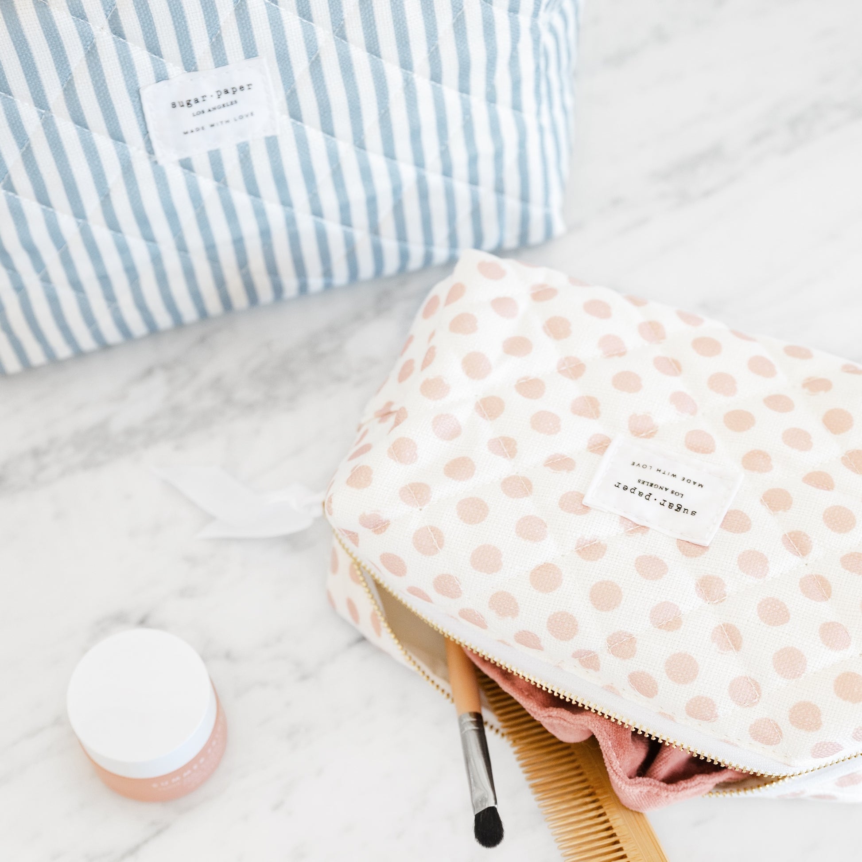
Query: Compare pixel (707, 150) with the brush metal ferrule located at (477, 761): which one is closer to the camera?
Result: The brush metal ferrule located at (477, 761)
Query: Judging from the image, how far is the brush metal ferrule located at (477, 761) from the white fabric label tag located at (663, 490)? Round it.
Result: About 5 in
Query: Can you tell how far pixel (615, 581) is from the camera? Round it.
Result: About 22 in
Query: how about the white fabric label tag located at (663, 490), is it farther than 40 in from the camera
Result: Nope
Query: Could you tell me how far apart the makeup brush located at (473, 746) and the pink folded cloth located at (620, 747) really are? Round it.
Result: About 2 in
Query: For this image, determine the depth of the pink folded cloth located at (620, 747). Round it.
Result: About 23 in
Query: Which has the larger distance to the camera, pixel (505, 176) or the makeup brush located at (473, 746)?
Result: Pixel (505, 176)
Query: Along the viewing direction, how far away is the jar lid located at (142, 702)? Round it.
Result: About 23 in
